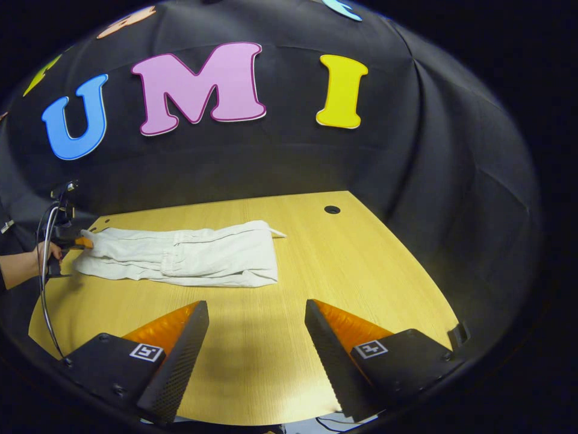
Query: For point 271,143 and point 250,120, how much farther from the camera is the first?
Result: 3.0 inches
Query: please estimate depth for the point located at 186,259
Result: 16.7 inches
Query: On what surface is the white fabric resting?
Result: A light wooden tabletop
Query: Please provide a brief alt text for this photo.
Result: White garment on a wooden table
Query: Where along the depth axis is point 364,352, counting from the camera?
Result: 2.7 inches
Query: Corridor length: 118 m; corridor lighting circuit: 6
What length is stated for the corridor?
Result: The stated length of the corridor is 118 m.
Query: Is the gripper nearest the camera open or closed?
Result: The gripper is open.
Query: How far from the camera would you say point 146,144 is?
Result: 17.5 inches
